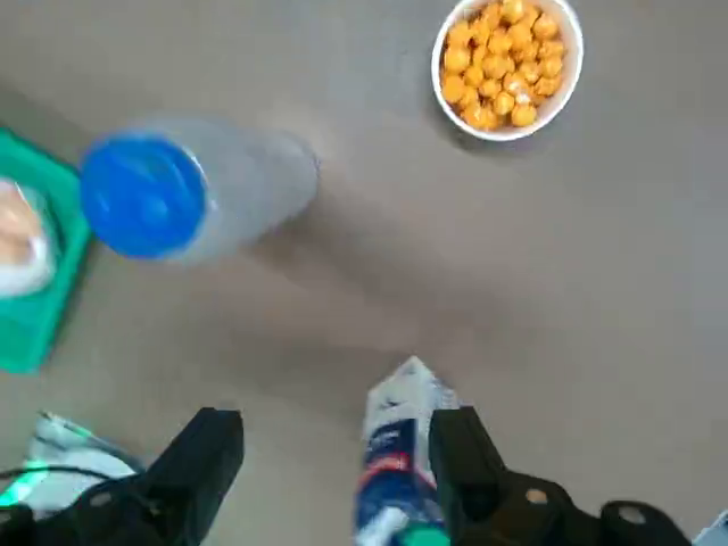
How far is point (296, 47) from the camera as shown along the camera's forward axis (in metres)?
0.420

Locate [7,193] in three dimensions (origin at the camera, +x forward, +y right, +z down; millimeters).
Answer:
(458, -378, -88)

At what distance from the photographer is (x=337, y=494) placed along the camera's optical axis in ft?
1.839

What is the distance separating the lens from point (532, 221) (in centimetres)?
44.5

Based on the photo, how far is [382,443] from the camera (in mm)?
371

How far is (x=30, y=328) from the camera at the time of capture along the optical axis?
527 mm

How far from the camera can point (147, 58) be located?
43.4 centimetres

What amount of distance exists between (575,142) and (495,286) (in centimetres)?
16.0

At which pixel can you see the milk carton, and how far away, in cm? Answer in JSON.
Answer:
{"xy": [393, 461], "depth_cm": 34.0}

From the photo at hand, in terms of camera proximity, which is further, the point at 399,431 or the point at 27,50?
the point at 27,50

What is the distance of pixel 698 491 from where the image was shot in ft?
1.684

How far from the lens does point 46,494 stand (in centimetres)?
58.3

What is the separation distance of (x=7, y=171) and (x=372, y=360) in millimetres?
447

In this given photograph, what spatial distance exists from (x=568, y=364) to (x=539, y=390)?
0.043 meters

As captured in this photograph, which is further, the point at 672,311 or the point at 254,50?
the point at 672,311

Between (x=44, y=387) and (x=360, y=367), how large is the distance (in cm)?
40.7

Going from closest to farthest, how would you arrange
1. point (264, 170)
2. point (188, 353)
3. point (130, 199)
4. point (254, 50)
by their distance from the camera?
point (130, 199) < point (264, 170) < point (254, 50) < point (188, 353)

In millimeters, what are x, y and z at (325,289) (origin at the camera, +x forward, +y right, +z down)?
(485, -46, 13)
